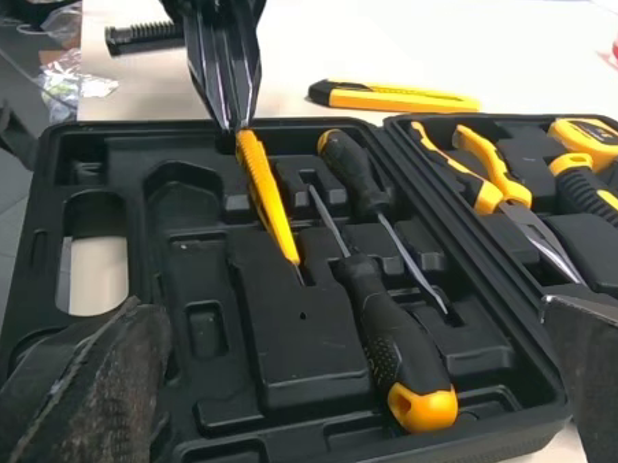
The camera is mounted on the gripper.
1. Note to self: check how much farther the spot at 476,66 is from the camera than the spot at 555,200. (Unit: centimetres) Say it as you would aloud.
twenty-five centimetres
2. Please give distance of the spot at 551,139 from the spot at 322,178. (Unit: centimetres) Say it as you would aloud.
seventeen centimetres
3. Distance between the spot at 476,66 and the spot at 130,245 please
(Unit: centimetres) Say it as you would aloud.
forty-five centimetres
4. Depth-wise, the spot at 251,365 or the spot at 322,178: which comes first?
the spot at 251,365
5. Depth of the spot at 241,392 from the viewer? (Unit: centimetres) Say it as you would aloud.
nineteen centimetres
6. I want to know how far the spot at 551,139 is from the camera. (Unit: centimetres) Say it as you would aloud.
thirty-six centimetres
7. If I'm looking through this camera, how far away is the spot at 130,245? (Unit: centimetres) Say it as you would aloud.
twenty-two centimetres
